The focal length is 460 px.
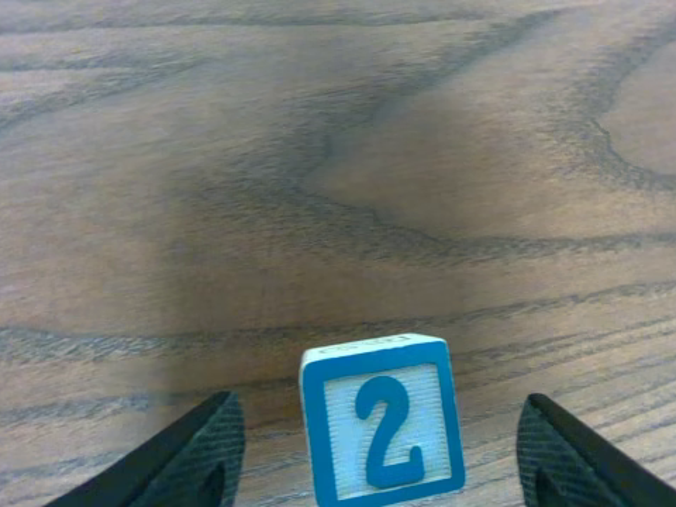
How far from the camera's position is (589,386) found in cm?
12.3

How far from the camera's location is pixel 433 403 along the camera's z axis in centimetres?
8.7

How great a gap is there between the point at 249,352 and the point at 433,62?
97 millimetres

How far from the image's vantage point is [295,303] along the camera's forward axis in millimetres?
121

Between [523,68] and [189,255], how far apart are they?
0.366 ft

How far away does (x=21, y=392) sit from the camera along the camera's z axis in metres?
0.114

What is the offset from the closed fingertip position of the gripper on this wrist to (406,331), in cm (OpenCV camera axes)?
(1.1, -1.3, 2.7)

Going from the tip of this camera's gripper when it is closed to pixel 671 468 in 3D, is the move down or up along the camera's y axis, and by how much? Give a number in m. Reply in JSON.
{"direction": "down", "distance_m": 0.027}

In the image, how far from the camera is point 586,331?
125 mm

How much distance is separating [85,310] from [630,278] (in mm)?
149

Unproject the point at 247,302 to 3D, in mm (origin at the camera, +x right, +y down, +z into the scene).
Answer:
(-23, 13, 121)

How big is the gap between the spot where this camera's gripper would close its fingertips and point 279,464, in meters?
0.035

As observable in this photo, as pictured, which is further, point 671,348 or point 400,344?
point 671,348

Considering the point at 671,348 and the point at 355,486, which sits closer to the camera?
the point at 355,486

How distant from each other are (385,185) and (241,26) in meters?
0.061

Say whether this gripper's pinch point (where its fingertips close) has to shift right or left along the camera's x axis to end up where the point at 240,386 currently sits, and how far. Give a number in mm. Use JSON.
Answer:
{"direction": "left", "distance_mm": 32}

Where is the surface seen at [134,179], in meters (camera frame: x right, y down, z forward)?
(-0.053, -0.019, 0.123)

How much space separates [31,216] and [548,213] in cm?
13.8

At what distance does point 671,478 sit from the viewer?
12.0 cm

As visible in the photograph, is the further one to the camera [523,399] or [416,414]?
[523,399]

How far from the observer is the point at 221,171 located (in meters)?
0.125

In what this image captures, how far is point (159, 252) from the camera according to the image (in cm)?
12.1

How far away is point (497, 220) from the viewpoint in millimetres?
128

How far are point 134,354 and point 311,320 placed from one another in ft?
0.145

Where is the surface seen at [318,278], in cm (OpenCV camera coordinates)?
(-0.5, 0.7, 12.3)
